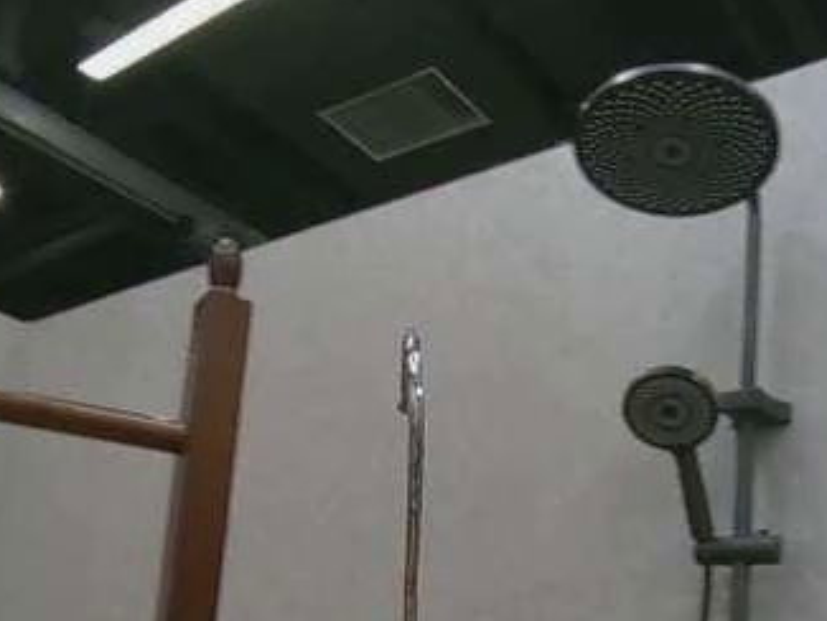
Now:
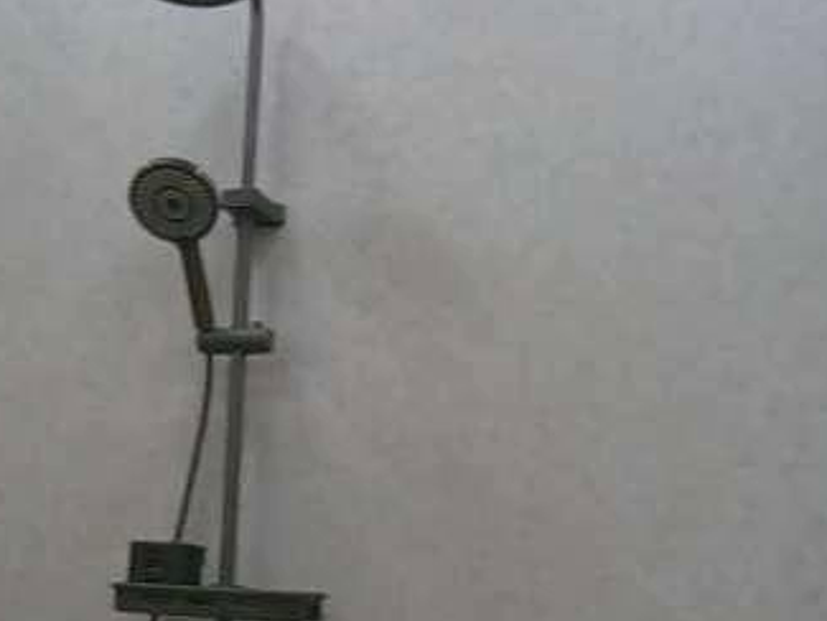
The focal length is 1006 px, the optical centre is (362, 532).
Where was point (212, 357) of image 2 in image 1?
[711, 568]
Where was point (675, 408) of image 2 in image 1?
out of view
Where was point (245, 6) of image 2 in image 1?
[742, 208]
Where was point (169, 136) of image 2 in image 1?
[662, 345]
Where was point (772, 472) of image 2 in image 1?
out of view
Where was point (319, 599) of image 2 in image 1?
out of view
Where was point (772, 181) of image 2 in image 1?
out of view
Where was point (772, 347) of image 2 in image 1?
out of view
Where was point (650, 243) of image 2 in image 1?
out of view
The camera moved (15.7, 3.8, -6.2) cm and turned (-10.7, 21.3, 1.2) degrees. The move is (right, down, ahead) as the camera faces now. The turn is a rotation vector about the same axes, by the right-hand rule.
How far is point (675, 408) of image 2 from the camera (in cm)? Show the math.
Same point in image 1: out of view, so can't triangulate
Depth by eye ≈ 129.5 cm
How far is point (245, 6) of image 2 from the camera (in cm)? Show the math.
Same point in image 1: (742, 208)
Lens distortion: small
With the camera's turn undone = (742, 208) rotated by (10.7, -21.3, -1.2) degrees = (355, 9)
Shift in x = 355 - 245 = 110 px
Pixels from centre = 355 - 362 = -7 px
Depth = (focal length · move right - pixels from centre · move ahead) / shift = (1006 · 15.7 - (-7) · (-6.2)) / 110 = (15794.2 - 43.4) / 110 = 15750.8 / 110 = 143.2 cm
